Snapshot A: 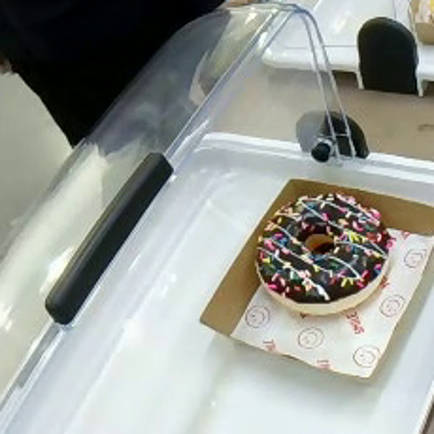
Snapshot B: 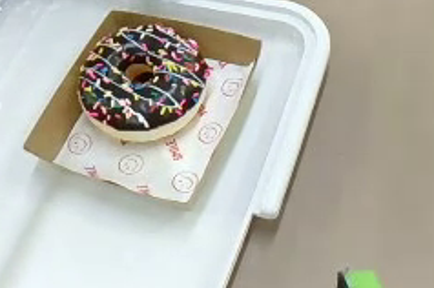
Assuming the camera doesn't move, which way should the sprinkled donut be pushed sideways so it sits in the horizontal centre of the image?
right

